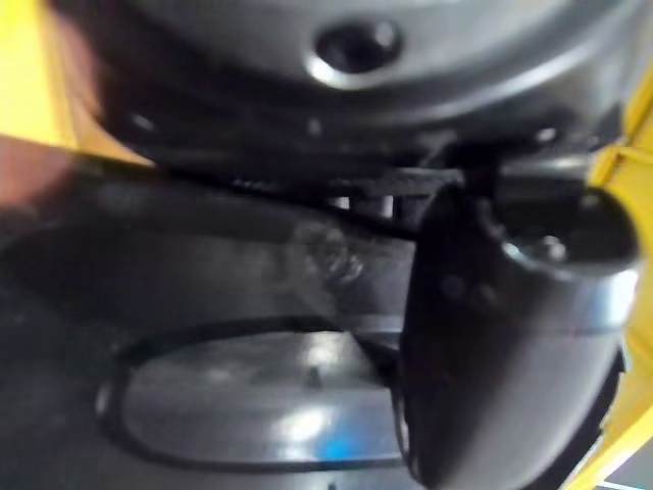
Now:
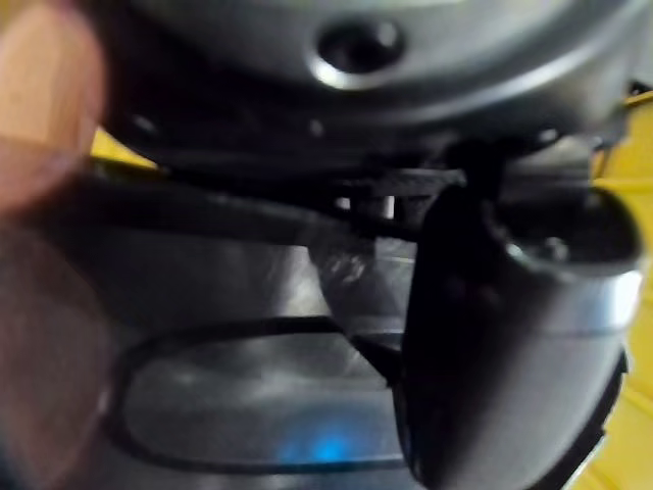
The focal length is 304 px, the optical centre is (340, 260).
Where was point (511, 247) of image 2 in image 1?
on the gripper
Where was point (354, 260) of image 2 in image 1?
moved
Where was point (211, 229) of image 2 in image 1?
on the gripper
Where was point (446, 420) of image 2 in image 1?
on the gripper
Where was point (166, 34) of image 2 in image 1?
on the gripper
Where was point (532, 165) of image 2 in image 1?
on the gripper
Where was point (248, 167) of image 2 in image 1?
on the gripper
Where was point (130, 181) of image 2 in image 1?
on the gripper
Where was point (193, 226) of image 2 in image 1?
on the gripper
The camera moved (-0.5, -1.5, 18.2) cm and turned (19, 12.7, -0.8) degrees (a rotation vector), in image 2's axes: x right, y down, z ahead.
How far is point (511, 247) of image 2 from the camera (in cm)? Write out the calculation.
Same point in image 1: it moves with the camera, so can't triangulate
Depth ≈ 4.3 cm
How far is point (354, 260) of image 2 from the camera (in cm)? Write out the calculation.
Same point in image 1: it moved, so can't triangulate
Depth ≈ 10.4 cm
